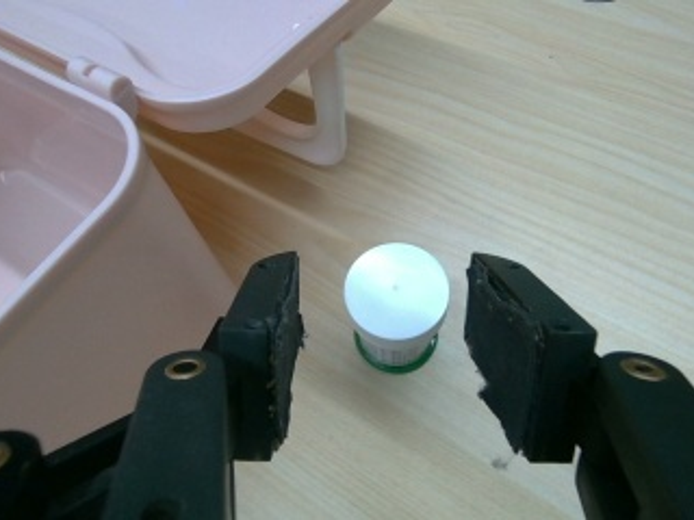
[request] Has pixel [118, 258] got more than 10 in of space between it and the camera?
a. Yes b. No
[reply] b. No
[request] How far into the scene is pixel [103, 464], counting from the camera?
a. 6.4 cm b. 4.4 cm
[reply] a. 6.4 cm
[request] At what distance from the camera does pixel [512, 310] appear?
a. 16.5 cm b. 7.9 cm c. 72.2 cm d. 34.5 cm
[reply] b. 7.9 cm
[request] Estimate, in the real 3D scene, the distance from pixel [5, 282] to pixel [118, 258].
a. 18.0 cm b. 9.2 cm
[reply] a. 18.0 cm
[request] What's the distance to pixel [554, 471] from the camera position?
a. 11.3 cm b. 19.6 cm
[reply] b. 19.6 cm
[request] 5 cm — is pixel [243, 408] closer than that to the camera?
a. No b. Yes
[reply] a. No
